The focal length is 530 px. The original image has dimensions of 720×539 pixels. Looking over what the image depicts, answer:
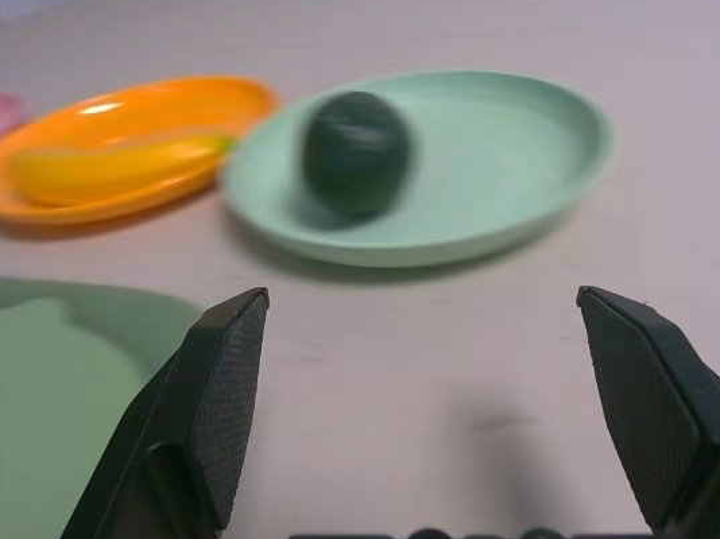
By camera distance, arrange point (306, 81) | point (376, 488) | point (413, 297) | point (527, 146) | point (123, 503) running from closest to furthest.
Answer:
point (123, 503) → point (376, 488) → point (413, 297) → point (527, 146) → point (306, 81)

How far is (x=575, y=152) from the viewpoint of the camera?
263 millimetres

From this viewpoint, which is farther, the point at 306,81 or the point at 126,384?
the point at 306,81

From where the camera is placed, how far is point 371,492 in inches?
5.63

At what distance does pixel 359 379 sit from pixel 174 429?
0.323 feet

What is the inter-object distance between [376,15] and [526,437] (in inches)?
18.81

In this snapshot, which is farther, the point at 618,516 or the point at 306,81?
the point at 306,81

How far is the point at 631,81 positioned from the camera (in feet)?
1.098

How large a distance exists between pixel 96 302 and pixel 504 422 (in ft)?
0.559

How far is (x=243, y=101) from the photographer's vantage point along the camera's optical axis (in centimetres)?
36.7

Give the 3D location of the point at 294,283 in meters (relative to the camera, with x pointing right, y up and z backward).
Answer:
(-0.026, -0.006, -0.218)

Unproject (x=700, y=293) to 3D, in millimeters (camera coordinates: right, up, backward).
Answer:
(123, -9, -186)

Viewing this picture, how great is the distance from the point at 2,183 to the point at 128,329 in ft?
0.539

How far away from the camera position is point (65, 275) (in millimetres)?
243

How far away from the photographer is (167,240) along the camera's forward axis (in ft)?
0.832

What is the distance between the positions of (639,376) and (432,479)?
0.228 ft

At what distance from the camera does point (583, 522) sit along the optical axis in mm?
129

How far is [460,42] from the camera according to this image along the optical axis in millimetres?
432

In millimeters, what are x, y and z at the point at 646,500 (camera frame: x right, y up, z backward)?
(50, -40, -89)

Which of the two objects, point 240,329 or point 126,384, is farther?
point 126,384

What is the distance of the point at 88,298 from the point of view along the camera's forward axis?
226 millimetres

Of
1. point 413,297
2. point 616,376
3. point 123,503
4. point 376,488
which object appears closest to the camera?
point 123,503

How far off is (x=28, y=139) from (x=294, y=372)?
278 mm
